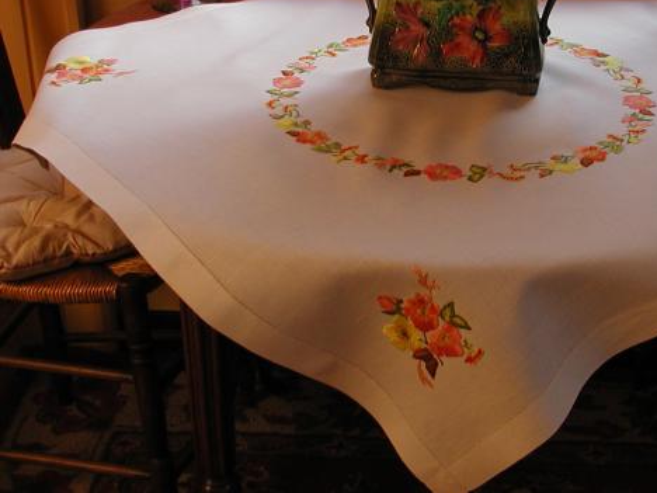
how far away is the ceramic planter at (455, 35) from the camera in this shot
[A] 133 cm
[B] 192 cm
[C] 400 cm
[D] 277 cm
Answer: [B]
